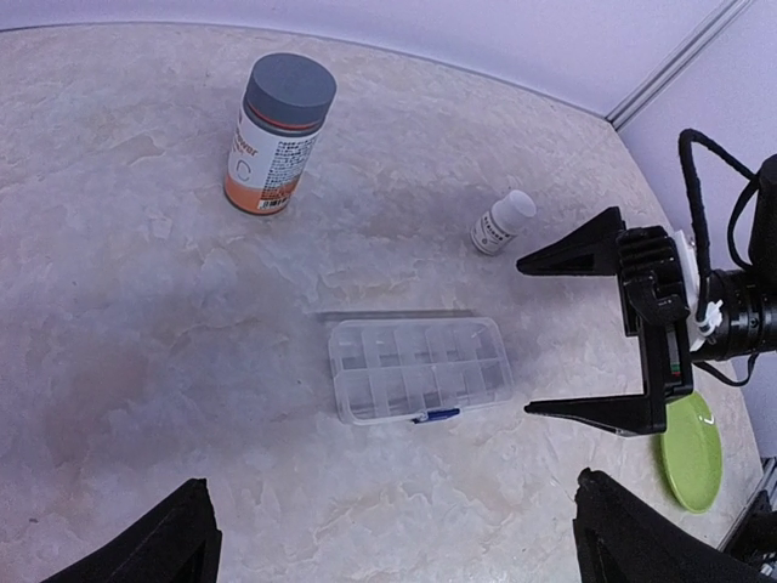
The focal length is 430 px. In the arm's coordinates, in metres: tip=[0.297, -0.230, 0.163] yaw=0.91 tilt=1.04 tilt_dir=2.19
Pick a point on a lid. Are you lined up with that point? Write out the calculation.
Lid: pixel (289, 90)
Going straight down, the gripper lands at: (277, 508)
Offset right in the picture ≈ -0.038 m (as if seen from straight overhead; perspective puts the point's pixel right of the landing spot)
Offset up in the picture ≈ 0.202 m
Picture right, in the arm's axes = (cos(yaw), sin(yaw)) = (cos(0.91), sin(0.91)) = (0.614, 0.790)
Picture up, in the arm's axes = (-sin(yaw), cos(yaw)) = (-0.790, 0.614)
Move = offset right × picture right + offset up × picture up = -0.038 × (0.614, 0.790) + 0.202 × (-0.790, 0.614) = (-0.183, 0.094) m
Target = tip + move = (0.297, -0.230) + (-0.183, 0.094) = (0.114, -0.136) m
Distance to move = √((-0.183)² + 0.094²) = 0.206 m
Lined up (within 0.02 m)? 0.206 ≥ 0.02, so no
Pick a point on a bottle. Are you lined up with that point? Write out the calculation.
Bottle: pixel (494, 230)
Going straight down, the gripper lands at: (277, 508)
Offset right in the picture ≈ 0.156 m
Offset up in the picture ≈ 0.218 m
Picture right, in the arm's axes = (cos(yaw), sin(yaw)) = (cos(0.91), sin(0.91)) = (0.614, 0.790)
Picture up, in the arm's axes = (-sin(yaw), cos(yaw)) = (-0.790, 0.614)
Move = offset right × picture right + offset up × picture up = 0.156 × (0.614, 0.790) + 0.218 × (-0.790, 0.614) = (-0.076, 0.257) m
Target = tip + move = (0.297, -0.230) + (-0.076, 0.257) = (0.221, 0.027) m
Distance to move = √((-0.076)² + 0.257²) = 0.268 m
Lined up (within 0.02 m)? 0.268 ≥ 0.02, so no
